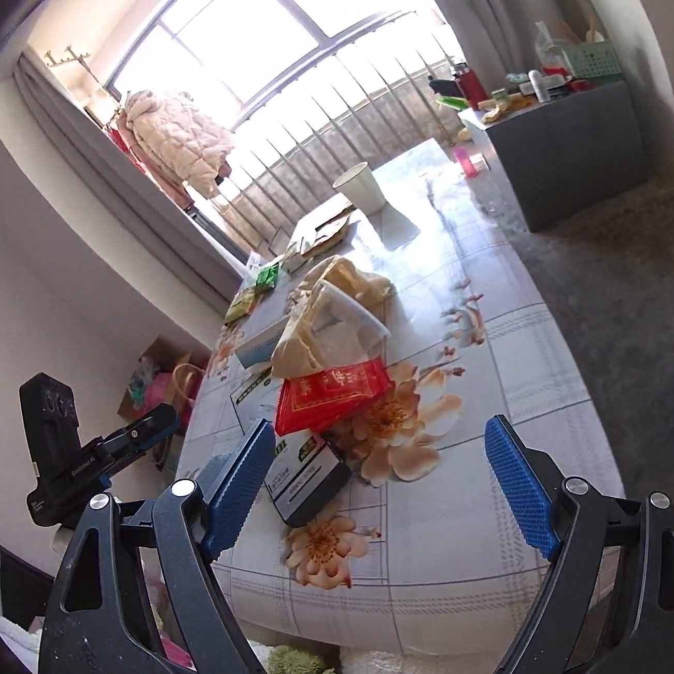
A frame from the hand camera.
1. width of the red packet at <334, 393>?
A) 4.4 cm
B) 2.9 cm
A
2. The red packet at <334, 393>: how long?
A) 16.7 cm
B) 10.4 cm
B
